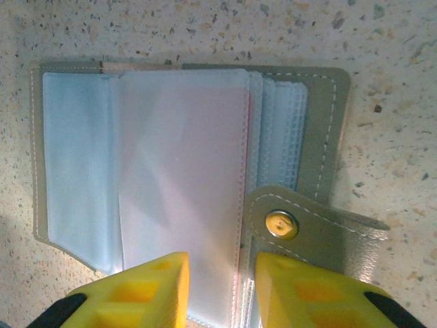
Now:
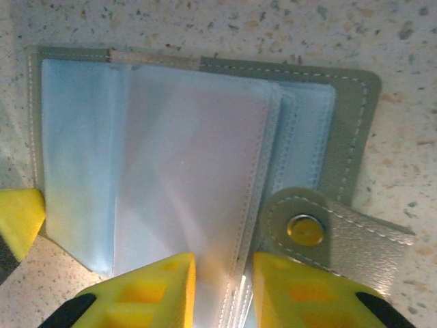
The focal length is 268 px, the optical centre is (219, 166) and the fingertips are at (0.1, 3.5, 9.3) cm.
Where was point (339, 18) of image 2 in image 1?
[279, 13]
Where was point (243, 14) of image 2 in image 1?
[198, 18]
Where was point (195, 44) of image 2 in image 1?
[160, 49]
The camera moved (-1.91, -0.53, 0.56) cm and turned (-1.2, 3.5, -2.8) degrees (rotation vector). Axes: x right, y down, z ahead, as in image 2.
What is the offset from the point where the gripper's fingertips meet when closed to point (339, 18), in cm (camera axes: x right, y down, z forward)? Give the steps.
Same point in image 1: (279, 13)
Lens distortion: small
Corrected for the turn = (279, 13) rotated by (1.2, -3.5, 2.8) degrees = (270, 10)
Parallax in x = 270 - 339 = -69 px
Pixels from centre = 270 - 219 = 51 px
Depth = (focal length × move right - pixels from centre × move ahead) / parallax = (268 × (-1.91) - 51 × 0.56) / (-69) = (-511.88 - 28.56) / (-69) = -540.44 / (-69) = 7.8 cm
Right of the camera = (x - centre x) × depth / focal length = (339 - 219) × 7.8 / 268 = 3.5 cm
Down from the camera = (y - centre y) × depth / focal length = (18 - 166) × 7.8 / 268 = -4.3 cm
Offset = (right, down, depth) - fingertips = (3.5, -4.3, 7.8) - (0.1, 3.5, 9.3) = (3.4, -7.8, -1.5) cm
Would closing now pinch that exact spot? no
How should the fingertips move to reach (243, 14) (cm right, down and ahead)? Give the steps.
Same point in image 1: (198, 18)
Lens distortion: small
Corrected for the turn = (198, 18) rotated by (1.2, -3.5, 2.8) degrees = (189, 8)
Parallax in x = 189 - 243 = -54 px
Pixels from centre = 189 - 219 = -30 px
Depth = (focal length × move right - pixels from centre × move ahead) / parallax = (268 × (-1.91) - (-30) × 0.56) / (-54) = (-511.88 - (-16.8)) / (-54) = -495.08 / (-54) = 9.2 cm
Right of the camera = (x - centre x) × depth / focal length = (243 - 219) × 9.2 / 268 = 0.8 cm
Down from the camera = (y - centre y) × depth / focal length = (14 - 166) × 9.2 / 268 = -5.2 cm
Offset = (right, down, depth) - fingertips = (0.8, -5.2, 9.2) - (0.1, 3.5, 9.3) = (0.7, -8.7, -0.1) cm
Would closing now pinch that exact spot? no
